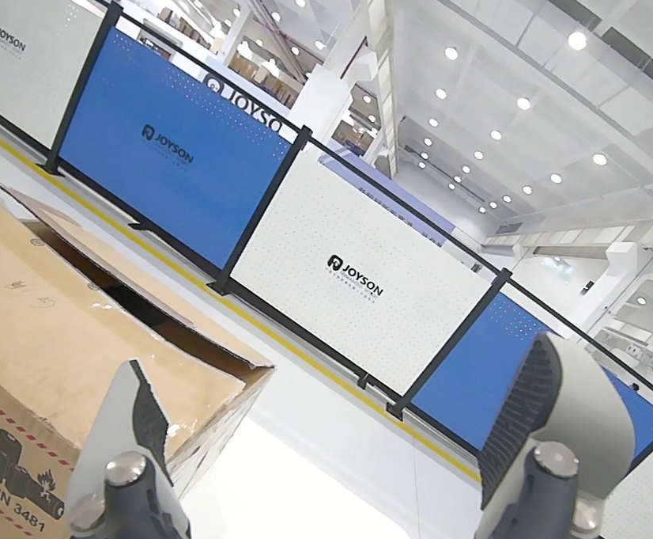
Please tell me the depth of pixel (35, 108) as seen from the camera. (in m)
About 2.56m
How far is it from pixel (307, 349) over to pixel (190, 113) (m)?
About 1.68m
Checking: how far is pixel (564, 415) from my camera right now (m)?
About 0.08m
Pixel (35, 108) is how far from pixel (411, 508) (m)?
About 3.21m
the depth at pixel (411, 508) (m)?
About 1.59m
